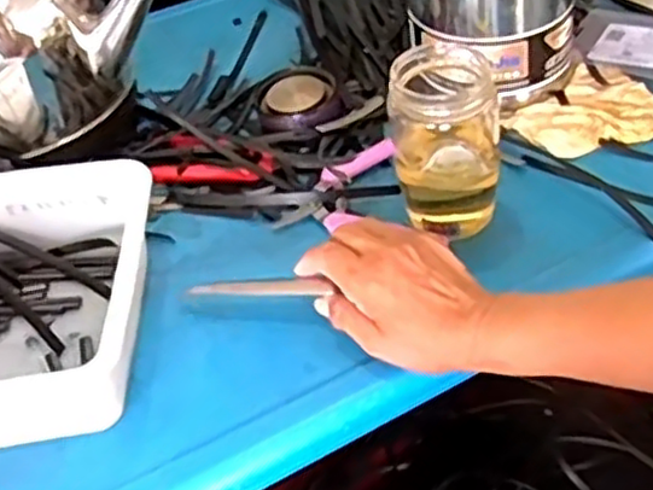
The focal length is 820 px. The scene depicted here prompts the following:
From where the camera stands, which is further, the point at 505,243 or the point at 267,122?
the point at 267,122

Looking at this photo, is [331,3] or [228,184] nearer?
[228,184]

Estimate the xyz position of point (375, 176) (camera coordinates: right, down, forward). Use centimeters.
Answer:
(4.2, -5.7, 67.3)

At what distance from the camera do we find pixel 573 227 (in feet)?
2.02

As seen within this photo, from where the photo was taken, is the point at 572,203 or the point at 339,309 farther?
the point at 572,203

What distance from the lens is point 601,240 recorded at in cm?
60.2

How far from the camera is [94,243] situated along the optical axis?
0.66 m

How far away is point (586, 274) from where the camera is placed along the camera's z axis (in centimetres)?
59.9

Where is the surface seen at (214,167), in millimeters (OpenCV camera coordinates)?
(-92, -67, 701)

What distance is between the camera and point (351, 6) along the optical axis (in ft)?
2.75

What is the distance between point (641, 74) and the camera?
0.72m

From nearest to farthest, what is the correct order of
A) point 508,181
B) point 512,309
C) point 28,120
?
point 512,309
point 508,181
point 28,120

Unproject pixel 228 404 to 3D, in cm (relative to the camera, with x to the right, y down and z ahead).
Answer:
(-6.3, 10.5, 55.9)

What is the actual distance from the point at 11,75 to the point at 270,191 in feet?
0.77

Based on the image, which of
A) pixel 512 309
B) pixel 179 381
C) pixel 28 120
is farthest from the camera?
pixel 28 120

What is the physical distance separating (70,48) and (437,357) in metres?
0.43

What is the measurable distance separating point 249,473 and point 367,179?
25.9 centimetres

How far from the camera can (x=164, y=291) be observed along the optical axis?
0.63m

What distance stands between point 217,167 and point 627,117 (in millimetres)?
353

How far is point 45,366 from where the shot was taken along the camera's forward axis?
0.60m

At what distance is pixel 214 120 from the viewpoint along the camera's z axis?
79.4 centimetres

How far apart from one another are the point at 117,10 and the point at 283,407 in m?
0.36

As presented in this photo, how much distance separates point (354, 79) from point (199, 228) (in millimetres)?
225
